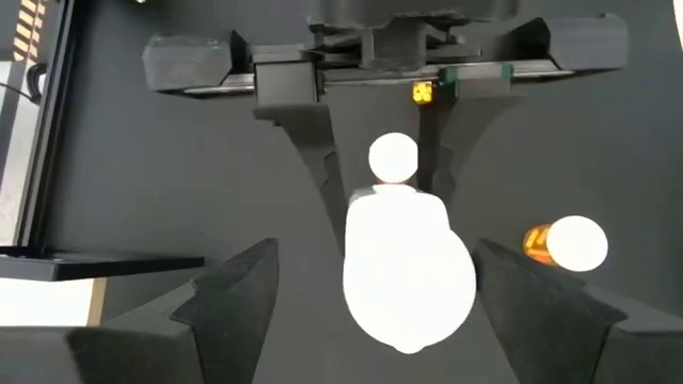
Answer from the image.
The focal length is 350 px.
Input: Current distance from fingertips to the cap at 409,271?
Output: 1.6 centimetres
